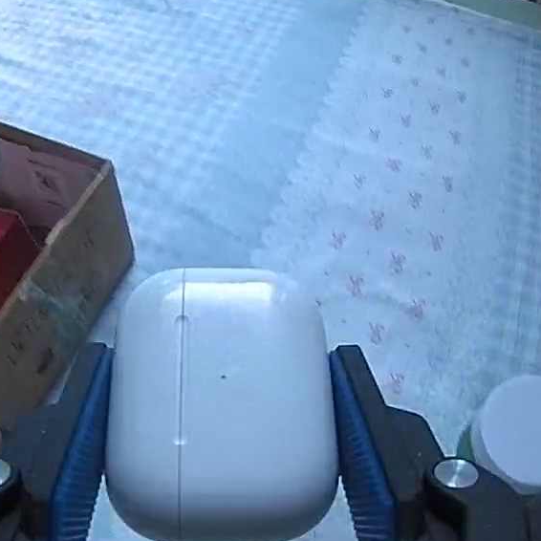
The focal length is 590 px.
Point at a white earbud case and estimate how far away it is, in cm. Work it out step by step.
Pixel: (222, 406)
Opposite edges: (109, 407), (334, 407)
Apparent size = 334 − 109 = 225 px
Physical size ≈ 4.0 cm
Depth = focal length × physical size ÷ apparent size = 590 × 4.0 ÷ 225 = 10.5 cm
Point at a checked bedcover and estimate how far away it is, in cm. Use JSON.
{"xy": [408, 96], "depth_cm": 50.2}
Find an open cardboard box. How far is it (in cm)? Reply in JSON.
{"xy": [45, 287], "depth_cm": 31.1}
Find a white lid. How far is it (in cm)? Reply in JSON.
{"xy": [528, 435], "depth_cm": 26.8}
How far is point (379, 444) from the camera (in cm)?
8.2
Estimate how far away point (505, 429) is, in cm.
27.2
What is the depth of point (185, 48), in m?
0.557
